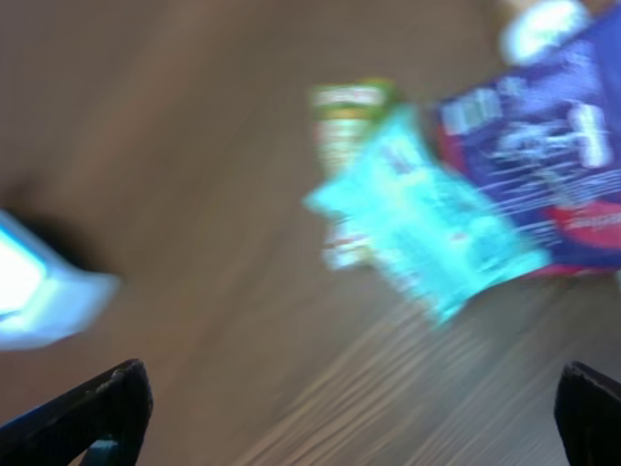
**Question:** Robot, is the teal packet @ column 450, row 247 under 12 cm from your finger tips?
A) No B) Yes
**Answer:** A) No

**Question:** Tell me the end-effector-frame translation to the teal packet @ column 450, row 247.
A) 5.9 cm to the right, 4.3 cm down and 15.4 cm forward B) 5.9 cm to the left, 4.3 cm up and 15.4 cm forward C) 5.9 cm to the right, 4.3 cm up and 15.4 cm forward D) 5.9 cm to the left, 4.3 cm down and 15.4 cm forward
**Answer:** A) 5.9 cm to the right, 4.3 cm down and 15.4 cm forward

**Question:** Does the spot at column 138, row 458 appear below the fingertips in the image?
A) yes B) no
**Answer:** A) yes

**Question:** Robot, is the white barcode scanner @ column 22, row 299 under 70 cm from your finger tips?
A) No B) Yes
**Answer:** B) Yes

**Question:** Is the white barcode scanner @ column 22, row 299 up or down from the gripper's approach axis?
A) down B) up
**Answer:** A) down

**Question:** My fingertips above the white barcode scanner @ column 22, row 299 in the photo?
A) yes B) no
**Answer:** B) no

